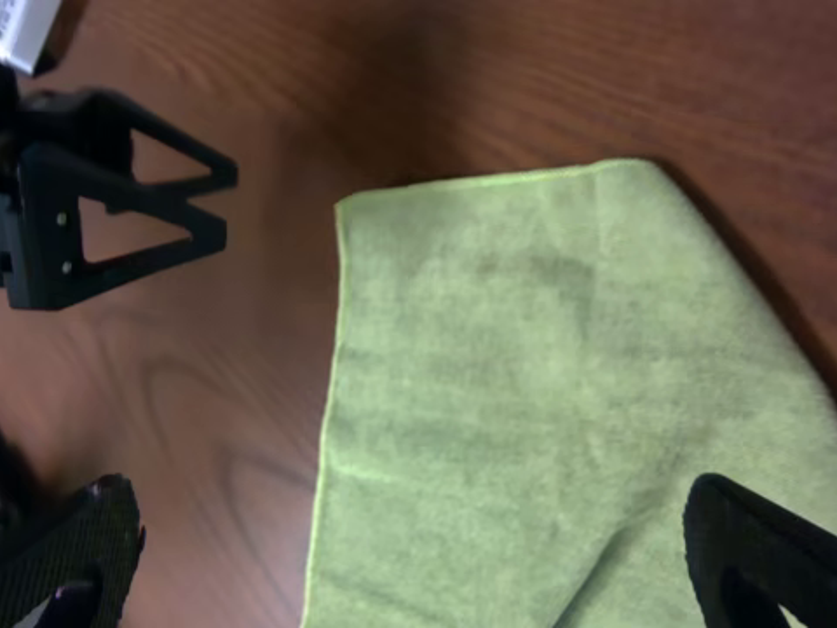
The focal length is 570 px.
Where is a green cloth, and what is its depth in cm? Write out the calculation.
Position in the image: (572, 368)
Edges: (329, 396), (825, 391)
Size in pixels = sqrt((825 - 329)^2 + (396 - 391)^2) = 496 px
Physical size: about 24.4 cm
Distance from the camera = focal length * physical size / size in pixels = 570 * 24.4 / 496 = 28.0 cm
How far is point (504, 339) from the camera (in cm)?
29.4
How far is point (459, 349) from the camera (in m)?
0.307
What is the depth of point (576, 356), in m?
0.274
